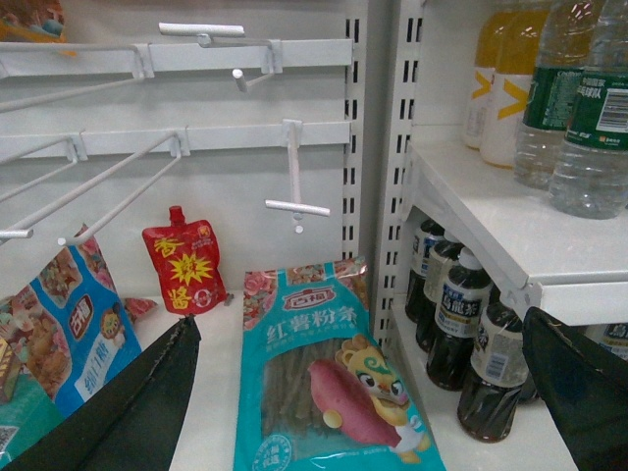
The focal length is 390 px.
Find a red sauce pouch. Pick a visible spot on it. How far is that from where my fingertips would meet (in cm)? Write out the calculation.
Where the fingertips would meet: at (355, 334), depth ≈ 10.0 cm
Red sauce pouch: at (184, 268), depth ≈ 57.9 cm
Forward = object depth - fingertip depth = 57.9 - 10.0 = 47.9 cm
Right of the fingertips ≈ -20.9 cm
Down from the fingertips ≈ 1.1 cm
Total distance = sqrt(forward^2 + right^2 + down^2) = sqrt(47.9^2 + (-20.9)^2 + 1.1^2) = 52.3 cm
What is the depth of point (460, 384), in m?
0.53
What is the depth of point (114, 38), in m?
0.46
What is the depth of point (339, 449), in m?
0.37
